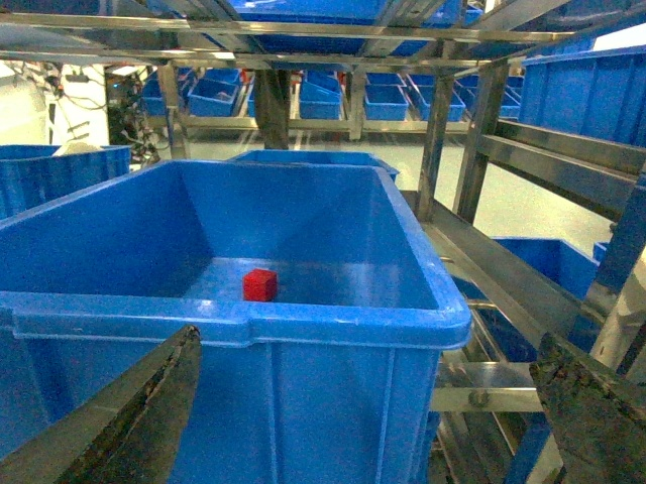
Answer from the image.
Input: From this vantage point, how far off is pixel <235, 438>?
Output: about 10.1 in
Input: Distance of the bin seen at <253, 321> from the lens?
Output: about 8.1 in
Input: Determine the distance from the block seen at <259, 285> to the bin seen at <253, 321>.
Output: about 13.6 in
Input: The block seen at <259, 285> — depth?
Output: about 21.6 in
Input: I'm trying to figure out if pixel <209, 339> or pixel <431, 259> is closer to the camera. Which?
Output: pixel <209, 339>
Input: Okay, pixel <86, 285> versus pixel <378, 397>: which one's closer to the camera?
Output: pixel <378, 397>
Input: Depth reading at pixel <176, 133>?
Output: about 39.7 in
